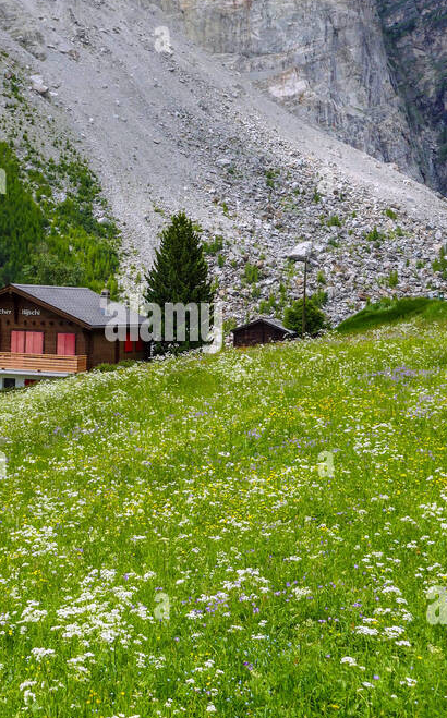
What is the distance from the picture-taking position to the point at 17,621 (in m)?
10.1

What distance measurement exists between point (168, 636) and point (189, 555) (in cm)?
332

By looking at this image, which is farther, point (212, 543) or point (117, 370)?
point (117, 370)

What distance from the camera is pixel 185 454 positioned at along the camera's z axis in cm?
2120

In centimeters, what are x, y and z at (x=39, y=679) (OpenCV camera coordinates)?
(-218, 380, 815)

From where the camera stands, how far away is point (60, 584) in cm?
1158

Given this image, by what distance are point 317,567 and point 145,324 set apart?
6134 cm

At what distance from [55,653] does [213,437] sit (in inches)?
554

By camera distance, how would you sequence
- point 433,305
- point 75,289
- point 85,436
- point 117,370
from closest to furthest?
1. point 85,436
2. point 117,370
3. point 433,305
4. point 75,289

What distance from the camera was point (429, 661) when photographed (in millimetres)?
8025

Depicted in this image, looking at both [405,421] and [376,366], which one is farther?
[376,366]

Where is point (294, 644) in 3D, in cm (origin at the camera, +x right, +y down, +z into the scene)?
(87, 356, 885)

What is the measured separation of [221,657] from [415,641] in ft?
7.72

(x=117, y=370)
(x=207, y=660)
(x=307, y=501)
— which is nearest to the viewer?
(x=207, y=660)

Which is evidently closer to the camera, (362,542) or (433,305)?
(362,542)

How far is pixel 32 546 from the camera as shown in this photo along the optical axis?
14.0 meters

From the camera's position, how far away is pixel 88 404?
33.5 meters

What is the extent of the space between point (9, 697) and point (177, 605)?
3172 mm

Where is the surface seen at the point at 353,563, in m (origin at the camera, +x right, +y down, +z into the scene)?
(2.04, 3.27, 11.40)

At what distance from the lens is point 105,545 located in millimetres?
13673

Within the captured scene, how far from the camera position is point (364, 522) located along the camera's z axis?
43.6ft

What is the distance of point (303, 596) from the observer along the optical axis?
33.9ft

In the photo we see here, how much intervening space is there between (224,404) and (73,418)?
6947 millimetres
